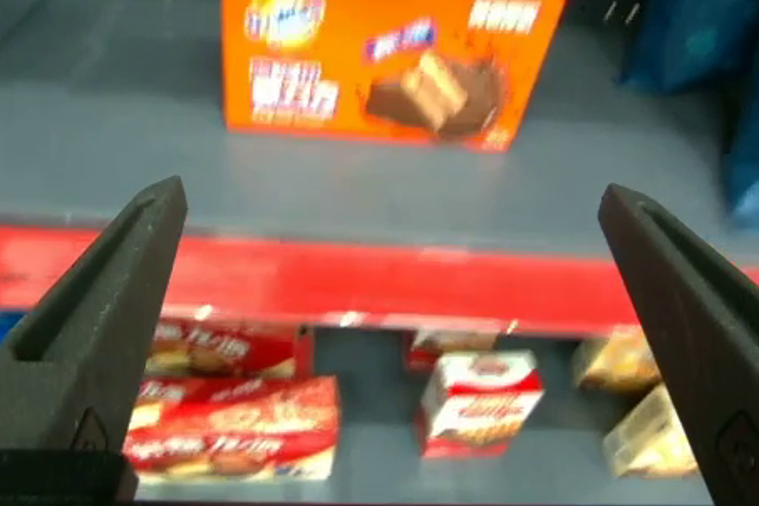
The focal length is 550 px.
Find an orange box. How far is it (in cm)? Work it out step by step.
Position in the image: (387, 36)
Edges: (223, 27), (545, 53)
Size in the image = √((545 − 223)² + (53 − 27)²) = 323 px
Actual size ≈ 17.5 cm
Depth = focal length × actual size / size in the image = 550 × 17.5 / 323 = 29.8 cm
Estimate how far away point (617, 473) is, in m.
0.620
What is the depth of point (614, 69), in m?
0.448
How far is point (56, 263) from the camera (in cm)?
26.6
